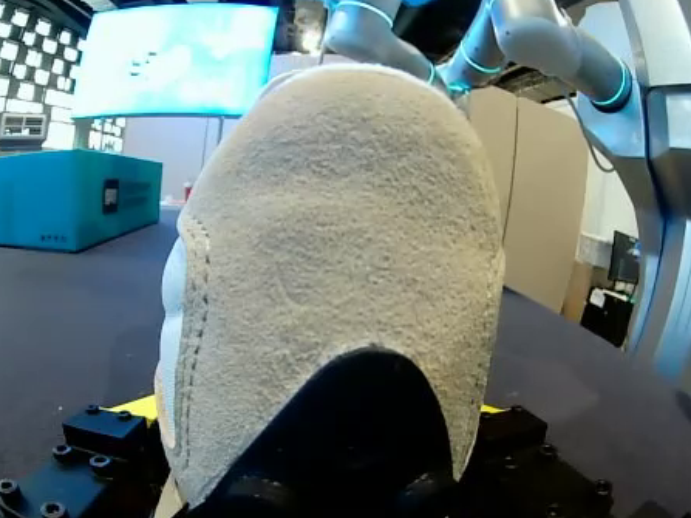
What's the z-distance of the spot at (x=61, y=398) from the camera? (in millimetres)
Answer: 100
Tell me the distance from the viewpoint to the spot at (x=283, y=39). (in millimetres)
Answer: 4864
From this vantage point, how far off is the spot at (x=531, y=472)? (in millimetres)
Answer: 55
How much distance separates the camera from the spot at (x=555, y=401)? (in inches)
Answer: 6.6
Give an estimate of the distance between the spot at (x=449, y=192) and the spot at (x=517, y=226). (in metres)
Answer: 2.673
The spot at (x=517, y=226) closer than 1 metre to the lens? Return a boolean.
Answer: False
